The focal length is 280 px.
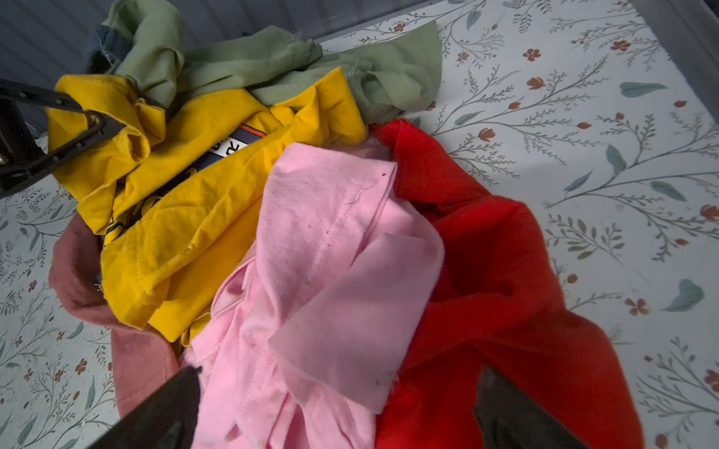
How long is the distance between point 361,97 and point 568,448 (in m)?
0.262

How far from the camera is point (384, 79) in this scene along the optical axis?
11.79 inches

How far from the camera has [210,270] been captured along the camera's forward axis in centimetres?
19.6

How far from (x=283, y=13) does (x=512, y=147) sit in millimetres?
396

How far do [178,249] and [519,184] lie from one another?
285 mm

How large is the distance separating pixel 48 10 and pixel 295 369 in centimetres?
67.0

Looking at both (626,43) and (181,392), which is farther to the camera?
(626,43)

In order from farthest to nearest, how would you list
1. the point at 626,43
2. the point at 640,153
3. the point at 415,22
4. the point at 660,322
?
the point at 415,22 → the point at 626,43 → the point at 640,153 → the point at 660,322

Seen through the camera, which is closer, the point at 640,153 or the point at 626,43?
the point at 640,153

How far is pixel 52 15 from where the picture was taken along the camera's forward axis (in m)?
0.414

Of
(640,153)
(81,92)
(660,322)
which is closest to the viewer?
(81,92)

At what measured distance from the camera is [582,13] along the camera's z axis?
322 millimetres

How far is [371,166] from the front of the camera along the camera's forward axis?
0.604ft

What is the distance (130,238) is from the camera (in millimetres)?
175

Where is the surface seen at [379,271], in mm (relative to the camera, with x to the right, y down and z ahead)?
(9, 21, 133)

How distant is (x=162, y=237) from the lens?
0.572ft

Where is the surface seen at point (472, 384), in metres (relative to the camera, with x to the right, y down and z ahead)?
(0.050, 0.067, 0.129)

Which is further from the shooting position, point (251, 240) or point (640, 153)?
point (640, 153)

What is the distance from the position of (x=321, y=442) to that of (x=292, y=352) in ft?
0.181

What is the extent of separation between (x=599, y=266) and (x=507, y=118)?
5.99 inches

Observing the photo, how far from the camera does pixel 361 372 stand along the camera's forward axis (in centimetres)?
12.4

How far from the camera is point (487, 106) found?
0.308 meters

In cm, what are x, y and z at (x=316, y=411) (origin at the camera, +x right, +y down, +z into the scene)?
(-2.4, 9.3, 14.7)
